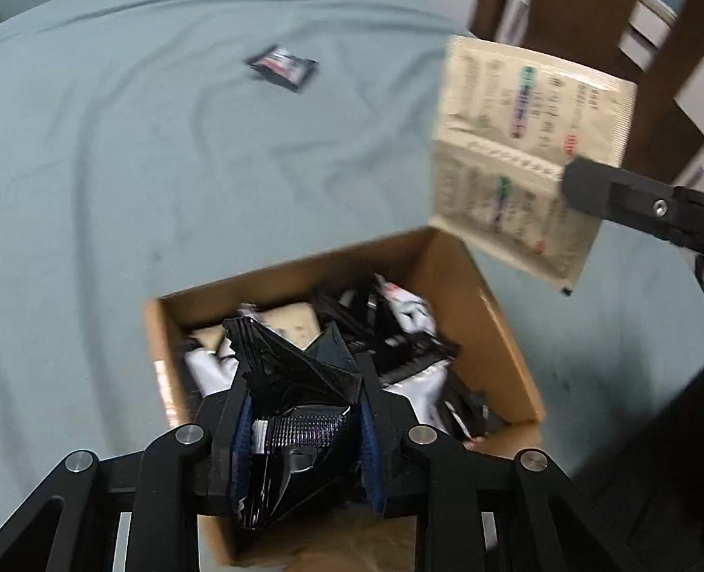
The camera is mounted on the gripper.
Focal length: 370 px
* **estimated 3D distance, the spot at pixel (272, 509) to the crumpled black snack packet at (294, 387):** 1.5 inches.
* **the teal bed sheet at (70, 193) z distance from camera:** 9.6 inches.
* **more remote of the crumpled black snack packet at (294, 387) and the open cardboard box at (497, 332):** The open cardboard box.
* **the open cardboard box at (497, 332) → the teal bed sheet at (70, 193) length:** 13.2 inches.
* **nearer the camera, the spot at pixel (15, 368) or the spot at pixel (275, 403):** The spot at pixel (275, 403).
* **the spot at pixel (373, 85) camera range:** 14.7 inches.
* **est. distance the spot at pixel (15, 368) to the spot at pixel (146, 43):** 16.9 inches.
